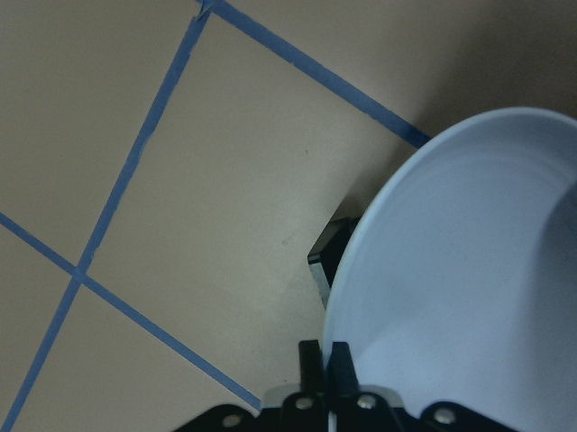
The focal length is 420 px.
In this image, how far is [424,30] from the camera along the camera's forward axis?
9.66 inches

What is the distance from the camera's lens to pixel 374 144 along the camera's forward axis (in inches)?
10.52

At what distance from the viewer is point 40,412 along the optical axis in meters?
0.39

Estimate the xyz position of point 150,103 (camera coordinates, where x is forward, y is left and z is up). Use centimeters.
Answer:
(29.5, 9.9, 8.1)

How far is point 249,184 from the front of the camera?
0.29 m

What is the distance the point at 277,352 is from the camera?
1.047 feet

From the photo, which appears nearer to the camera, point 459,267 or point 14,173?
point 459,267

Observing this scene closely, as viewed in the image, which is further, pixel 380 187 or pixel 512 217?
pixel 380 187

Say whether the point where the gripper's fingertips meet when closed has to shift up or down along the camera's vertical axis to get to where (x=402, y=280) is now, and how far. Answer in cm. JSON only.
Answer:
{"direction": "up", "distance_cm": 2.9}

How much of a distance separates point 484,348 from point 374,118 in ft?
0.48

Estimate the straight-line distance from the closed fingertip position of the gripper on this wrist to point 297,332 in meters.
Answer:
0.15

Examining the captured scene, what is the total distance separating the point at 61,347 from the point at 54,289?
56 mm

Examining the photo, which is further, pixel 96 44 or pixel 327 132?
pixel 96 44

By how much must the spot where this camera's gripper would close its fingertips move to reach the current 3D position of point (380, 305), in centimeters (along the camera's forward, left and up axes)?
(2.9, -2.8, 1.8)

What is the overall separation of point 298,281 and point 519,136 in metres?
0.17

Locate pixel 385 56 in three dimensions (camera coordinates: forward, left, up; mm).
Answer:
(254, -57, 98)

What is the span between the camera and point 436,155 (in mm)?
171

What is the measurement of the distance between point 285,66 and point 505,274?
17.8 centimetres

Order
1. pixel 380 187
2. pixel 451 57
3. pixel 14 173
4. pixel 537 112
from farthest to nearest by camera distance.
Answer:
pixel 14 173 > pixel 380 187 > pixel 451 57 > pixel 537 112

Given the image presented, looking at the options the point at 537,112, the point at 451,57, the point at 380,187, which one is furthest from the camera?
the point at 380,187

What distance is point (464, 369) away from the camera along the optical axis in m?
0.21

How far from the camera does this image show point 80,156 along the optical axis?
31.8 cm

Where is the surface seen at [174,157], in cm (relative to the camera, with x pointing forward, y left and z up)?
(30.1, 8.4, 4.3)

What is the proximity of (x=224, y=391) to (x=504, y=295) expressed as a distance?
9.03 inches

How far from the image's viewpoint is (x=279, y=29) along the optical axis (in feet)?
0.87

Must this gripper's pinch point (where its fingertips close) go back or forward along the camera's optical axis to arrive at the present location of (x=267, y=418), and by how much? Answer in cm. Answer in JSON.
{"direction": "back", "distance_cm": 4.6}

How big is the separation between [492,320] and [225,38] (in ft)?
0.76
